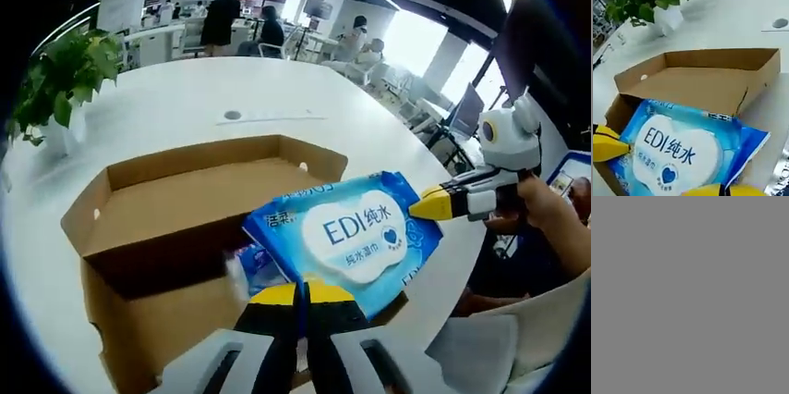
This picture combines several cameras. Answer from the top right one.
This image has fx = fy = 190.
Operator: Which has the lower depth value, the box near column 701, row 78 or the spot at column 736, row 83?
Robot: The spot at column 736, row 83.
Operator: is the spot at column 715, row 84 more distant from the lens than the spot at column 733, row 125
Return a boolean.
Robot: True
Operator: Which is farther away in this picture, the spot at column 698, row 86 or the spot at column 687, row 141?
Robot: The spot at column 698, row 86.
